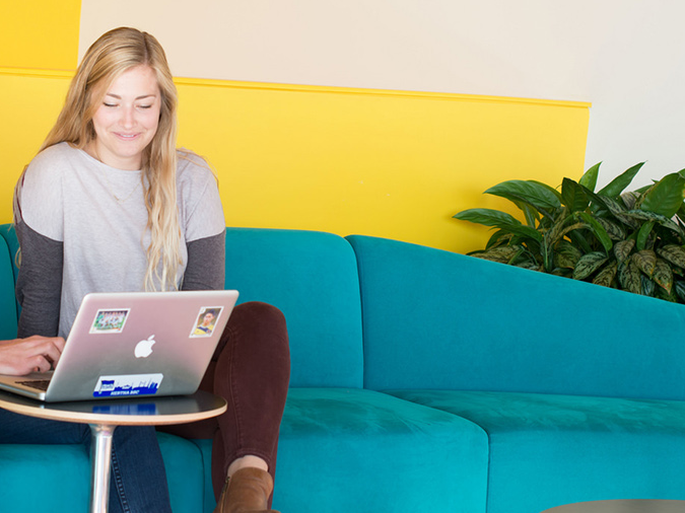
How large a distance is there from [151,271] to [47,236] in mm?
215

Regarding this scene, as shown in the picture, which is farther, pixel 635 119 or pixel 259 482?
pixel 635 119

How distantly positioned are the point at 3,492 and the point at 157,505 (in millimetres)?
275

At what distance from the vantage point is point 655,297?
11.7 ft

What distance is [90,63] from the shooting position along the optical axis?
2.29 meters

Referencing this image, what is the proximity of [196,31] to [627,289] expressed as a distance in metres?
2.41

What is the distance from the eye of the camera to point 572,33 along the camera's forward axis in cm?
450

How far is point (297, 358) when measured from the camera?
307cm

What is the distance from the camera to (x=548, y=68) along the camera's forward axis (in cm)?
455

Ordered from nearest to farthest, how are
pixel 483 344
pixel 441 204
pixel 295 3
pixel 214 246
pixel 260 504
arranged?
pixel 260 504
pixel 214 246
pixel 483 344
pixel 441 204
pixel 295 3

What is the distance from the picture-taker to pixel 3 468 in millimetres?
2026

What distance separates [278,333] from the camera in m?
2.26

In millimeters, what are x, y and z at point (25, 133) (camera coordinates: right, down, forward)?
(-839, -329, 3123)

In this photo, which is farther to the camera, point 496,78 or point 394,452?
point 496,78

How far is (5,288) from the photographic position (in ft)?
8.80

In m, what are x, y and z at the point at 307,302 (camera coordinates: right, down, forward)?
(-0.09, 0.12, 3.11)

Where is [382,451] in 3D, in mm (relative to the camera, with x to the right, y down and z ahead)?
(83, 419, 2602)

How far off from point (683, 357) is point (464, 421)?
2.80 ft

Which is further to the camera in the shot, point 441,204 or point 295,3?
point 295,3

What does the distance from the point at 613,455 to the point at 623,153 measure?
68.7 inches

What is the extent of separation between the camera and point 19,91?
10.2 ft

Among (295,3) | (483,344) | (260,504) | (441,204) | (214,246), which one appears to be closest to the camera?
(260,504)

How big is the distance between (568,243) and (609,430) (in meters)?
1.12
